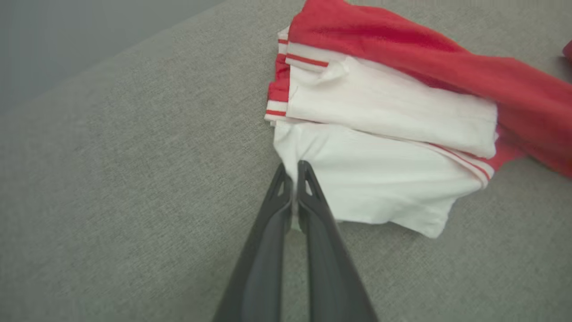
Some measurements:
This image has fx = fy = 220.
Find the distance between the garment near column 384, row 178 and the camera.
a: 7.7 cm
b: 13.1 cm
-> b
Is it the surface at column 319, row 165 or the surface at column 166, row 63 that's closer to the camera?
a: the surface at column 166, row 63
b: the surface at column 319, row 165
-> b
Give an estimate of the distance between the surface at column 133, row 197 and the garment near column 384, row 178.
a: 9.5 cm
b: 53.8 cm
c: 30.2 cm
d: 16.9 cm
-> d
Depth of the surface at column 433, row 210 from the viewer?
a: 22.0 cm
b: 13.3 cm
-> b
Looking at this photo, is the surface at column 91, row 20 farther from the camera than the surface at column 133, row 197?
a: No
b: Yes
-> b
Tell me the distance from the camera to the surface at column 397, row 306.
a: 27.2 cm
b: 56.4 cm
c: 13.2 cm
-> c
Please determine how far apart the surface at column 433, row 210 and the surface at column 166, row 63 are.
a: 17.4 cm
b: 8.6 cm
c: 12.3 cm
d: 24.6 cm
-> d
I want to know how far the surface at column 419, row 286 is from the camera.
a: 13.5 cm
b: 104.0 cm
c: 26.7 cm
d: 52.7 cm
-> a
